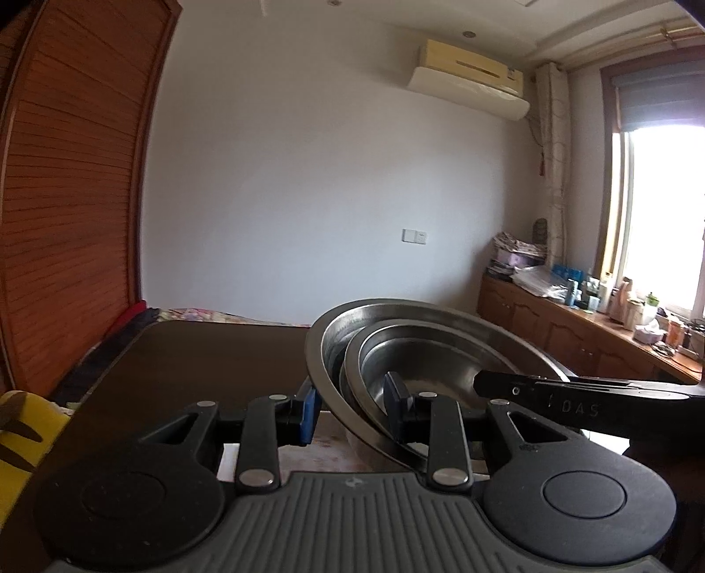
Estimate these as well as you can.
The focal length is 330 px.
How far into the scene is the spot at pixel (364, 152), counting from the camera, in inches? About 72.5 inches from the camera.
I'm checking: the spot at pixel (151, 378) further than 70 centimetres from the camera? No.
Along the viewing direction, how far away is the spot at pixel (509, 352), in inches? That's 8.0 inches.
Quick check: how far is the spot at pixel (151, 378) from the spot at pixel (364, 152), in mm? It's about 1861 millimetres.
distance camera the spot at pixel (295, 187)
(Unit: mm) Roughly 1858 millimetres from the viewpoint.
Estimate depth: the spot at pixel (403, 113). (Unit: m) Close to 1.787 metres.
